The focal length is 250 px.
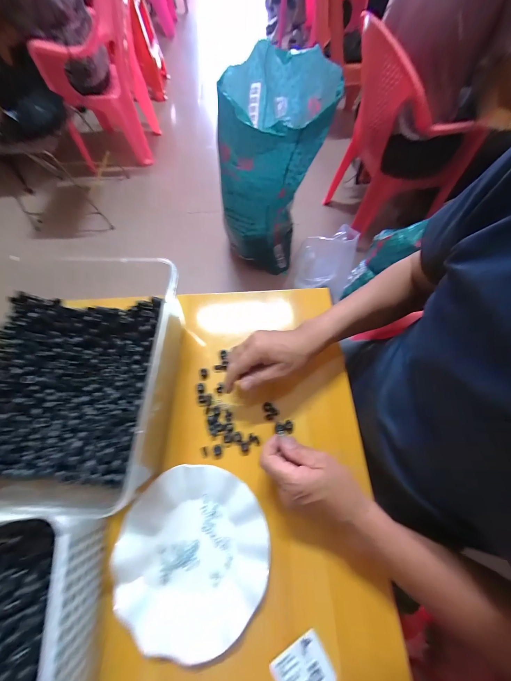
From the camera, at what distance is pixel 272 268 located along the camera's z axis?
3.708 ft

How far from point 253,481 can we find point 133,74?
6.409 ft

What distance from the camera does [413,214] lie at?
1.362 meters

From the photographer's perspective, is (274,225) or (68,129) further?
(68,129)

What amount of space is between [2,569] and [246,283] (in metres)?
1.057

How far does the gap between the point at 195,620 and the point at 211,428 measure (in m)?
0.211

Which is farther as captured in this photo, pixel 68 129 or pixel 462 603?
pixel 68 129

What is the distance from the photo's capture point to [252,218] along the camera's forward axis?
878mm

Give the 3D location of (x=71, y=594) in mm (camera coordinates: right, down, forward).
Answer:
(-181, 249, 250)

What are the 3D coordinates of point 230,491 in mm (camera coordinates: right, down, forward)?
(-34, 206, 347)

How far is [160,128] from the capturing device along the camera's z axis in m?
1.599

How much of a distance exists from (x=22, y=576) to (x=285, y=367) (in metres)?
0.385

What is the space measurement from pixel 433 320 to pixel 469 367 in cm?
5.9

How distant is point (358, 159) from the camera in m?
1.145

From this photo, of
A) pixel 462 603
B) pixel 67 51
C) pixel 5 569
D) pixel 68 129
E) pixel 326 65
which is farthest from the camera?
pixel 68 129

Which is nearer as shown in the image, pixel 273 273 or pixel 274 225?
pixel 274 225

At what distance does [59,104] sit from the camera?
1.034 meters

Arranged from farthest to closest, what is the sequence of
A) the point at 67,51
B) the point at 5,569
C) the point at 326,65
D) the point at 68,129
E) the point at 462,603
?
1. the point at 68,129
2. the point at 67,51
3. the point at 326,65
4. the point at 5,569
5. the point at 462,603

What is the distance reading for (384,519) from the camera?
0.285 meters

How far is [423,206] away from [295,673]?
1.715 m

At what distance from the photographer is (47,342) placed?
408 millimetres

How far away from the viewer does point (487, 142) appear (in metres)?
0.859

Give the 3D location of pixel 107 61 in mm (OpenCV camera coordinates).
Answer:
(-711, -1339, 1220)
